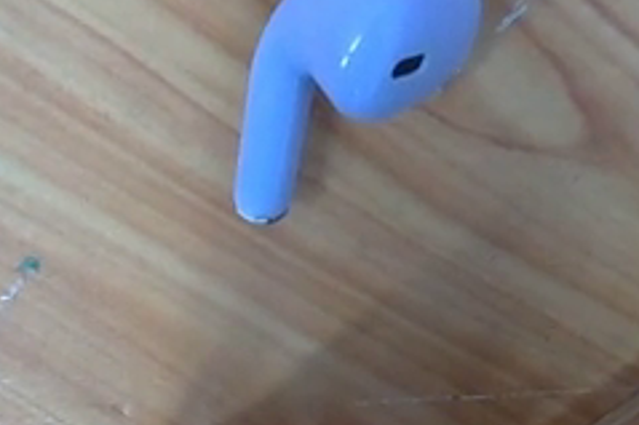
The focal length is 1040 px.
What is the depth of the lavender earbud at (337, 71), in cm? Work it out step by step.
True size ≈ 1.3 cm
Opposite edges: (281, 1), (374, 118)
Size in pixels = √((374 - 281)² + (118 - 1)²) = 149 px
Depth = focal length · true size / size in pixels = 1040 · 1.3 / 149 = 9.1 cm
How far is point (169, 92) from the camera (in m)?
0.10
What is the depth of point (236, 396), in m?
0.14
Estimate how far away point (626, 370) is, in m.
0.13
